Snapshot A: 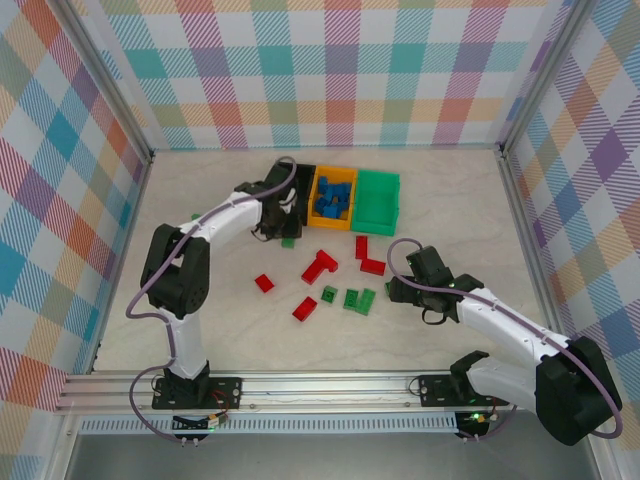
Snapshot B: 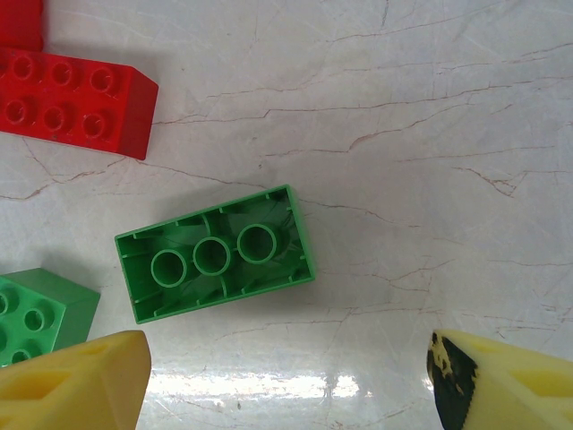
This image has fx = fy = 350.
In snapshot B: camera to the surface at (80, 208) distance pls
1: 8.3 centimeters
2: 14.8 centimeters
2
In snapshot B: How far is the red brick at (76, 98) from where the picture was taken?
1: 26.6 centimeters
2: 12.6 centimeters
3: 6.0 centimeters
2
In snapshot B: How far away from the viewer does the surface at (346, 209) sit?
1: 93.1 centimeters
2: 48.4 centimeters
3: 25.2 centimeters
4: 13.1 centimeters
4
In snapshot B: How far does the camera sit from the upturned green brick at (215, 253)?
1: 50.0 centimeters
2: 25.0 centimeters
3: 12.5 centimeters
3
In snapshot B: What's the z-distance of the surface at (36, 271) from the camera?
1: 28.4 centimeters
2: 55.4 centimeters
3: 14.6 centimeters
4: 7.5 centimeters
3
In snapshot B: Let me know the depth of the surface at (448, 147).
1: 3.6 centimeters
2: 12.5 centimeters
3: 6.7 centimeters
2
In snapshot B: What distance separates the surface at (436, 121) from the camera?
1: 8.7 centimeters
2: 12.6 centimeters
2
